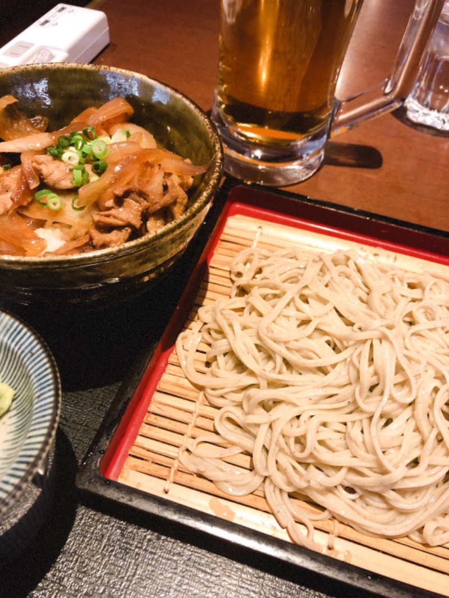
the sliced onion at pixel (111, 111) grasp width - 1.3 cm
sensor-to-sliced onion at pixel (111, 111) distance - 44.6 cm
